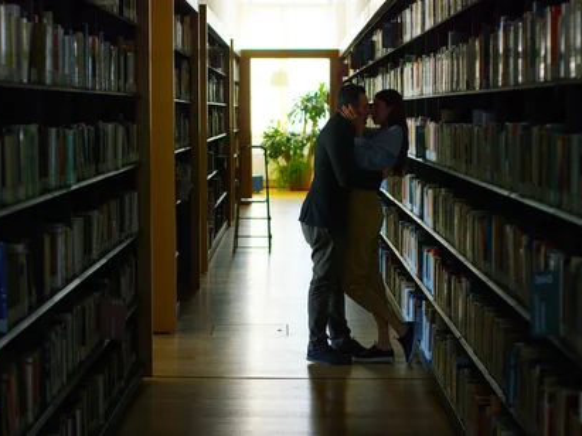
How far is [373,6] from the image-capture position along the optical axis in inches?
350

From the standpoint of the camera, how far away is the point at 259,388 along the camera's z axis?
221 inches

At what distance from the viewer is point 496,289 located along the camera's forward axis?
3.94 metres

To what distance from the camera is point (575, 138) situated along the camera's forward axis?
116 inches

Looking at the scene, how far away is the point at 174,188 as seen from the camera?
22.4 ft

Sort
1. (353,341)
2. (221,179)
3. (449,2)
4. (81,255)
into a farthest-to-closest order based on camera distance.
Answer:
(221,179)
(353,341)
(449,2)
(81,255)

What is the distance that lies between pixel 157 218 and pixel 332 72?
32.9ft

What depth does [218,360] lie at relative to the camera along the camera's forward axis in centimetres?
623

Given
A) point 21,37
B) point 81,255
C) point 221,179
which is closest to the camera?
point 21,37

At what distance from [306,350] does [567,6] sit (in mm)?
3745

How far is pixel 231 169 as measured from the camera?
13.6 metres

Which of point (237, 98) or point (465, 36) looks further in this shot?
point (237, 98)

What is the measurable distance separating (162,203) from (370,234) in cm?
154

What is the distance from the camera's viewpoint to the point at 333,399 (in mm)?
5416

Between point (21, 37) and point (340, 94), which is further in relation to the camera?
point (340, 94)

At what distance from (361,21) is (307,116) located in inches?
284

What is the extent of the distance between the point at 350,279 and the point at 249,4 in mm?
12976

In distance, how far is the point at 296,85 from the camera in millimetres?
18772

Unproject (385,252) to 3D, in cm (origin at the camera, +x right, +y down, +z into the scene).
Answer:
(73, 27, 820)

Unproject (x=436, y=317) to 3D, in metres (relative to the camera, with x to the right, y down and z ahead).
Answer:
(0.78, 0.54, 5.70)

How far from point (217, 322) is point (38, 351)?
3.71 metres

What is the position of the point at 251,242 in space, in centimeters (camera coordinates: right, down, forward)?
(-44, 28, 1179)

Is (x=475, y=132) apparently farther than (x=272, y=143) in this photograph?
No
